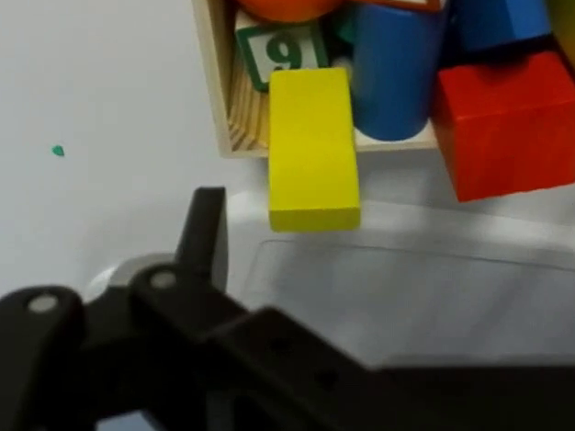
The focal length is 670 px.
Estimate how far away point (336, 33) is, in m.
0.24
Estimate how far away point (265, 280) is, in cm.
39.7
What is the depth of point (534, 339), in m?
0.45
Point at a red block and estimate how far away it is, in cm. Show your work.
Location: (505, 116)
Edge pixels: (499, 64), (522, 190)
Span in the image = sqrt((522 - 499)**2 + (190 - 64)**2) = 128 px
True span ~ 4.2 cm
Depth = focal length * true span / span in the image = 670 * 4.2 / 128 = 22.0 cm
